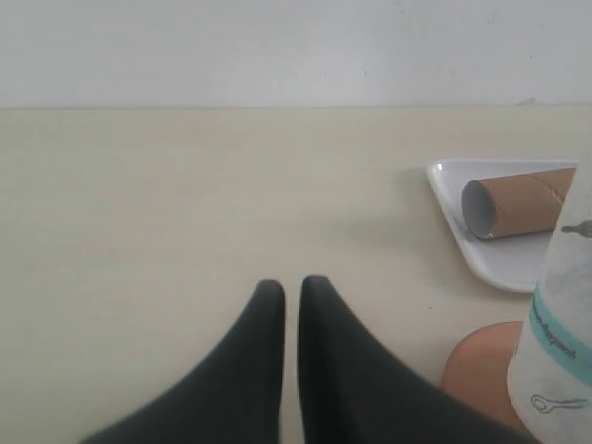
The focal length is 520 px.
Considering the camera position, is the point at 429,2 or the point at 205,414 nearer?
the point at 205,414

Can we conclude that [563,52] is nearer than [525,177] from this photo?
No

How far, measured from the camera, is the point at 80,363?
1.116 ft

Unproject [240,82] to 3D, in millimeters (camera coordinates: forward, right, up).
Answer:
(671, -72, 183)

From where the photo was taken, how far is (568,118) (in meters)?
0.670

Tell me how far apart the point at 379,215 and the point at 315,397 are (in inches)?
15.74

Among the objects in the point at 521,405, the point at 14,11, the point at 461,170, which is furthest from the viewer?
the point at 14,11

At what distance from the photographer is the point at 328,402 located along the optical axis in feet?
0.238

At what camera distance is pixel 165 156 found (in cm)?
57.6

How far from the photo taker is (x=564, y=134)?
0.631 m

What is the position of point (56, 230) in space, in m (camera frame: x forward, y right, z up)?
(0.458, -0.210, -0.008)

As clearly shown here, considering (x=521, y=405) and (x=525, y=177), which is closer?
(x=521, y=405)

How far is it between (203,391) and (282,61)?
62.8 cm

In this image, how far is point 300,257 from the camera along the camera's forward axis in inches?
16.98

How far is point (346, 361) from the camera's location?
3.16 inches

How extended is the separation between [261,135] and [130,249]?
0.811 ft

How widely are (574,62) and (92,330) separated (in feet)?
2.135

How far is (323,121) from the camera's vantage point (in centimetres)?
65.9

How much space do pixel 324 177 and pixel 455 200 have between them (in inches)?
5.21

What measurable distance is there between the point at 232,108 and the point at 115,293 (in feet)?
1.186

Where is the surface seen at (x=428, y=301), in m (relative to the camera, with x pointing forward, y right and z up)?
(0.390, 0.098, -0.059)

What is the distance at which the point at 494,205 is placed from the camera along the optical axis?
0.420 metres

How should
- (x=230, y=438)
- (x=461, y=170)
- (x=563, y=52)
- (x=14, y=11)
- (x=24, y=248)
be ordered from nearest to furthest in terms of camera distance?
(x=230, y=438)
(x=24, y=248)
(x=461, y=170)
(x=14, y=11)
(x=563, y=52)
